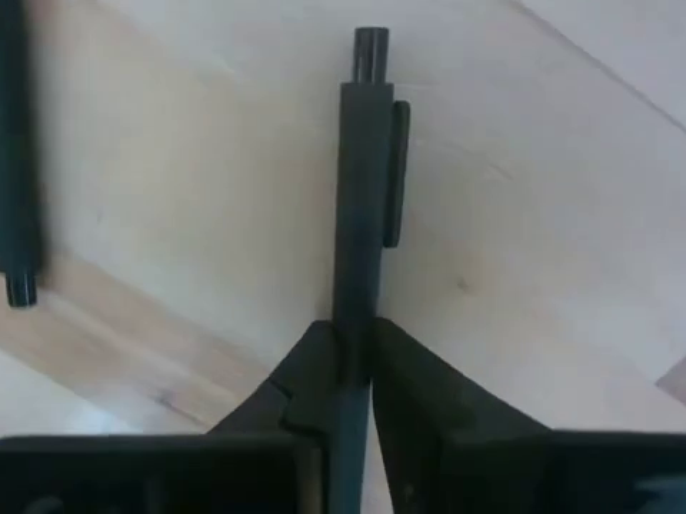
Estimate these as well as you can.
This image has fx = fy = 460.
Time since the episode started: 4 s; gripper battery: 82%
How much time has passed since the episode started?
4 seconds
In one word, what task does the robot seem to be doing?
Grasping
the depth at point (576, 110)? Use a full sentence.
From where the picture was taken, point (576, 110) is about 0.084 m away.
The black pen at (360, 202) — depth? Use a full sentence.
In camera coordinates, the black pen at (360, 202) has a depth of 0.084 m.
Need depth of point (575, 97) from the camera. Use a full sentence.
Point (575, 97) lies at roughly 0.083 m from the camera.
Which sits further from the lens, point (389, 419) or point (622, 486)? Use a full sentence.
Depth comparison of point (622, 486) and point (389, 419): the farther is point (389, 419).
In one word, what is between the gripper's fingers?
Pen
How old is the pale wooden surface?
I can't tell its age from a photo.
